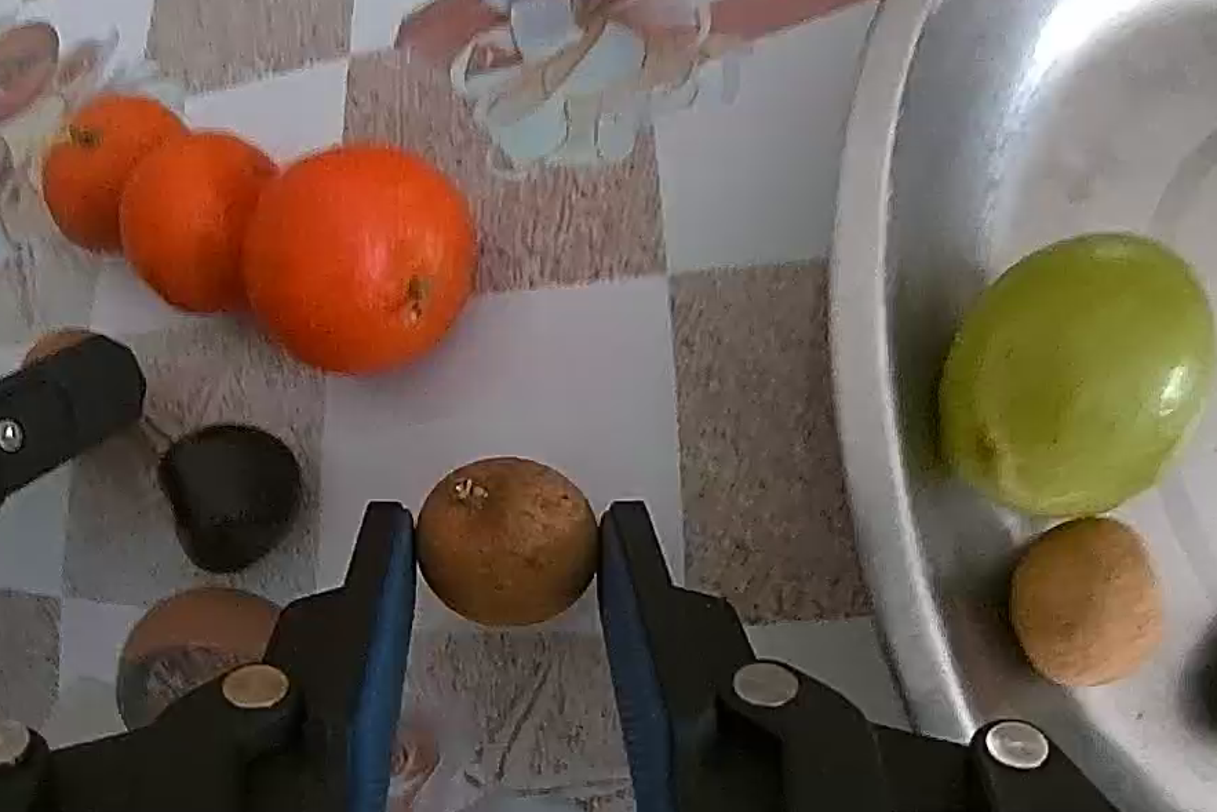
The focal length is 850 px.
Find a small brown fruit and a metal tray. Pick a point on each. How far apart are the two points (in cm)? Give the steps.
Small brown fruit: pixel (503, 530), depth ~ 11.5 cm
Metal tray: pixel (1192, 25), depth ~ 12.6 cm
Gap in the image plane ~ 17.3 cm
Depth gap = 12.6 - 11.5 = 1.1 cm
Total distance = sqrt(gap in the image plane**2 + depth gap**2) = sqrt(17.3**2 + 1.1**2) = 17.3 cm
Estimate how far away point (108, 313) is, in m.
0.18
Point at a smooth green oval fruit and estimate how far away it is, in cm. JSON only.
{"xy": [1078, 367], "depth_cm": 9.1}
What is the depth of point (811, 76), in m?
0.15
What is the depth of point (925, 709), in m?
0.09
